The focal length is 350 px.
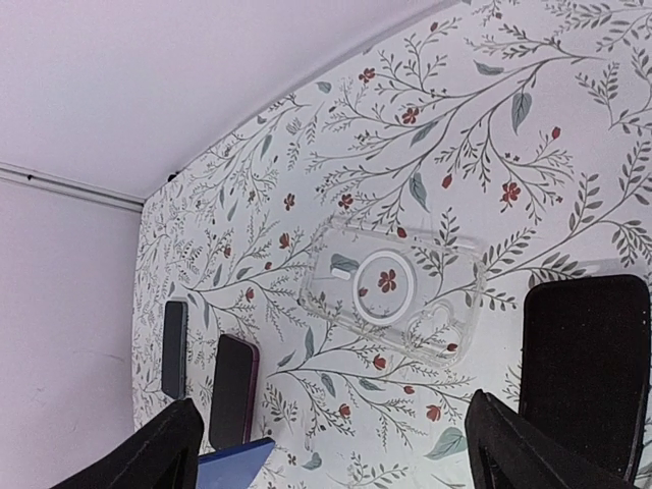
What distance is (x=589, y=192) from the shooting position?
16.4cm

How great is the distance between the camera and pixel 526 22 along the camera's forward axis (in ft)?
0.65

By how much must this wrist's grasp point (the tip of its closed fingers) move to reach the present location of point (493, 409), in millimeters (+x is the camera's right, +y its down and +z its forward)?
(45, -6, -11)

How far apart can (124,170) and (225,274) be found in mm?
381

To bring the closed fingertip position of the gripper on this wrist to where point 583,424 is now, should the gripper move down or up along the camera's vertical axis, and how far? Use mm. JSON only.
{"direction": "down", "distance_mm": 48}

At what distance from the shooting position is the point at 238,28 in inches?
12.01

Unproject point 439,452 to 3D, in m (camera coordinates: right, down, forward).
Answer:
(0.075, 0.141, 0.196)

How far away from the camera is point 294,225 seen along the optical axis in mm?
333

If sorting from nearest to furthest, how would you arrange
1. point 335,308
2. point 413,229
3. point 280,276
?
point 413,229, point 335,308, point 280,276

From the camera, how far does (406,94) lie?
26.7 cm

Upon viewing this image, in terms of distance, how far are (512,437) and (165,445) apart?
90 mm

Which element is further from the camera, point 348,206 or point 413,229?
point 348,206

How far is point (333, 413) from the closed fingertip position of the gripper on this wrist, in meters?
0.19

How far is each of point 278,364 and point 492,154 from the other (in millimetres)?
257

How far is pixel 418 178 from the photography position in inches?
9.78

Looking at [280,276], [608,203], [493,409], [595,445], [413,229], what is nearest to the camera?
[493,409]

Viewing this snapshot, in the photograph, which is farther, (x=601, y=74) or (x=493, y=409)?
(x=601, y=74)

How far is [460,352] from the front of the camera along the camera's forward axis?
203mm

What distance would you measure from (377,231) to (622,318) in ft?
0.60

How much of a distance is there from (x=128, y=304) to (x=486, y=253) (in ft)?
2.49

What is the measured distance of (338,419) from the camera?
0.841 feet

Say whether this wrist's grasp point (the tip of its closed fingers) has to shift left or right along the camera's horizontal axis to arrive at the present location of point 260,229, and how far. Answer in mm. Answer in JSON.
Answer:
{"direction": "left", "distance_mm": 74}

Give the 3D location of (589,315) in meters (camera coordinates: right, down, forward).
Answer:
(0.142, 0.039, 0.149)

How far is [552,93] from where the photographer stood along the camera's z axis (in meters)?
0.18

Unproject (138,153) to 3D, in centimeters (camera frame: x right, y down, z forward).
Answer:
(-33.5, -15.8, 53.8)

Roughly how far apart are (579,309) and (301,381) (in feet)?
0.75

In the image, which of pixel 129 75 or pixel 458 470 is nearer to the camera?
pixel 458 470
